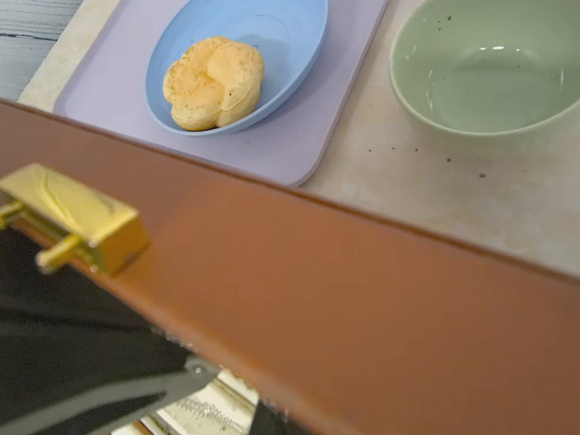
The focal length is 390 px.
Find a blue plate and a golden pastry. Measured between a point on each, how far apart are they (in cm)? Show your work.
Blue plate: at (263, 6), depth ≈ 39.2 cm
Golden pastry: at (212, 81), depth ≈ 33.5 cm
Difference across the image ≈ 9.2 cm
Depth difference = 39.2 - 33.5 = 5.7 cm
Straight-line distance = √(difference across the image² + depth difference²) = √(9.2² + 5.7²) = 10.8 cm
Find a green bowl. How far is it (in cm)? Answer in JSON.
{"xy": [502, 59], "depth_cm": 25.9}
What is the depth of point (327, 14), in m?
0.358
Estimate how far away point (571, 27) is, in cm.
22.3
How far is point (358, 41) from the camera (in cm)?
33.1
